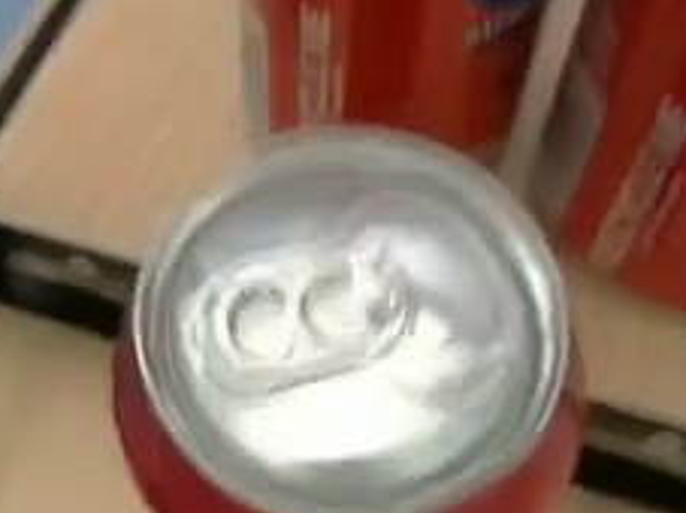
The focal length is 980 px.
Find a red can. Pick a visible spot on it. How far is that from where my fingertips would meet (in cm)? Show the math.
Where the fingertips would meet: pixel (320, 288), depth ≈ 11.0 cm
Red can: pixel (349, 354), depth ≈ 12.1 cm
Ahead = object depth - fingertip depth = 12.1 - 11.0 = 1.1 cm
Right of the fingertips ≈ 0.5 cm
Down from the fingertips ≈ 1.0 cm
Total distance = sqrt(ahead^2 + right^2 + down^2) = sqrt(1.1^2 + 0.5^2 + 1.0^2) = 1.6 cm
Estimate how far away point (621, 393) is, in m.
0.20
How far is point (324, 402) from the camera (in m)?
0.12
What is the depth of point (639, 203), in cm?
18.3
